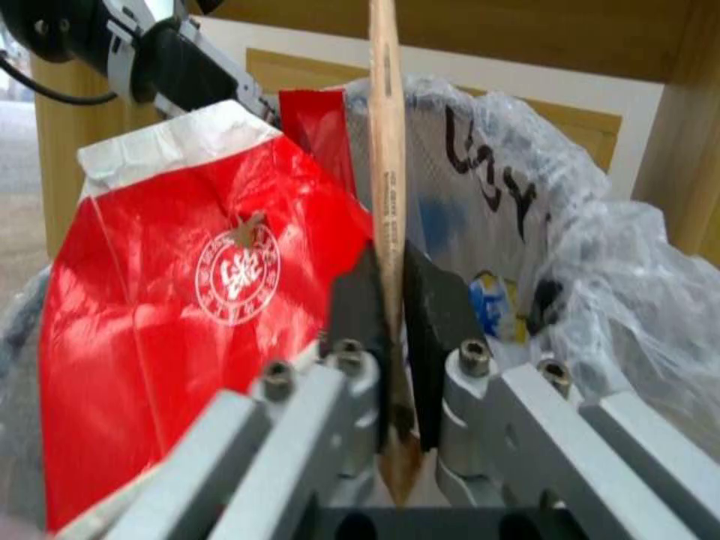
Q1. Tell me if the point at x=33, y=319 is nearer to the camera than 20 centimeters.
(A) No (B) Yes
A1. (B) Yes

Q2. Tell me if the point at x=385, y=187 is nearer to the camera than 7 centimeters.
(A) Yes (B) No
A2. (B) No

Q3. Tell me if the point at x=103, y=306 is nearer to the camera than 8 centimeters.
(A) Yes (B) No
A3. (B) No

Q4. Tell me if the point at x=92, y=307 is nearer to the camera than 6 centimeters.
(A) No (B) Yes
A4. (A) No

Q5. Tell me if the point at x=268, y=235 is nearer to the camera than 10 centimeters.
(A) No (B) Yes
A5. (A) No

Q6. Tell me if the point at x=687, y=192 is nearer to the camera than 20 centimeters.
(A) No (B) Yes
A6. (A) No

